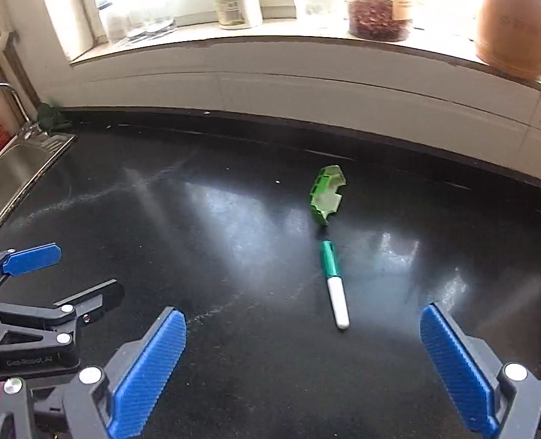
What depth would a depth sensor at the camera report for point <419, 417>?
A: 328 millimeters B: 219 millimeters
B: 219 millimeters

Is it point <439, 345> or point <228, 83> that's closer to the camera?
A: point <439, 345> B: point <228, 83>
A: point <439, 345>

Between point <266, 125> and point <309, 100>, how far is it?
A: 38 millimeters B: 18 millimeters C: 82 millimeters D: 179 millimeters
C: 82 millimeters

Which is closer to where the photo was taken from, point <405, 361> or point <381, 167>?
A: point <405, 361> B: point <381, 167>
A: point <405, 361>

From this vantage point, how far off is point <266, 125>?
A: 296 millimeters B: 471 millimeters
B: 471 millimeters

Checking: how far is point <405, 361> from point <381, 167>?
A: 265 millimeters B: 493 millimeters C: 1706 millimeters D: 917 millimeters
A: 265 millimeters

